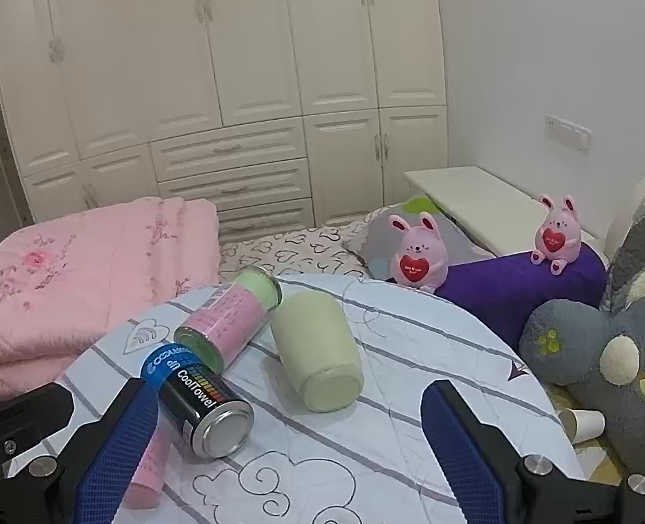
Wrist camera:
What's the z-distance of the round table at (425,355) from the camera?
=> Roughly 40.9 centimeters from the viewpoint.
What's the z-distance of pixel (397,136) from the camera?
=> Roughly 203.3 centimeters from the viewpoint.
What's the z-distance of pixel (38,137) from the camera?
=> Roughly 165.1 centimeters from the viewpoint.
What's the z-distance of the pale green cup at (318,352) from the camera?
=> Roughly 34.7 centimeters from the viewpoint.
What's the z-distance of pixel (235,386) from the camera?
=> Roughly 39.0 centimeters from the viewpoint.
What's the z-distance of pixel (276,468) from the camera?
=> Roughly 30.3 centimeters from the viewpoint.
